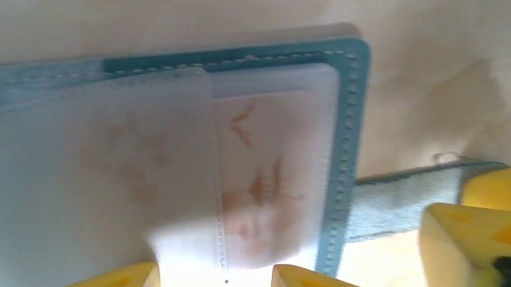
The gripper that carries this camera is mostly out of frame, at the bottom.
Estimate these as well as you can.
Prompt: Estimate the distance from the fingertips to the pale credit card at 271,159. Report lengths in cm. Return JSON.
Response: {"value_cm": 3.3}

